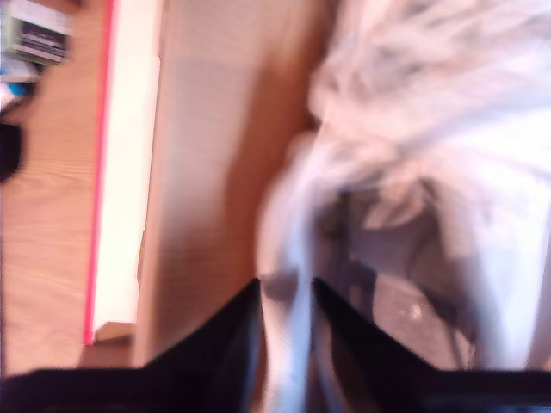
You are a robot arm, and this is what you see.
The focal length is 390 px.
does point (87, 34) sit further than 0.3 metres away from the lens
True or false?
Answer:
True
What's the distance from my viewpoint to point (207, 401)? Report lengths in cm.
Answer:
Close to 7.1 centimetres.
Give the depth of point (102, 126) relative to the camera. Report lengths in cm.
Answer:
Looks like 29.6 centimetres.
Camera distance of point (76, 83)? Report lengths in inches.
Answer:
16.5 inches, roughly.
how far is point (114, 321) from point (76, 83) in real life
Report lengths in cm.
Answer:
About 26.5 centimetres.
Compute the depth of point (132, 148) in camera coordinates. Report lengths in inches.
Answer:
Somewhere near 11.8 inches.
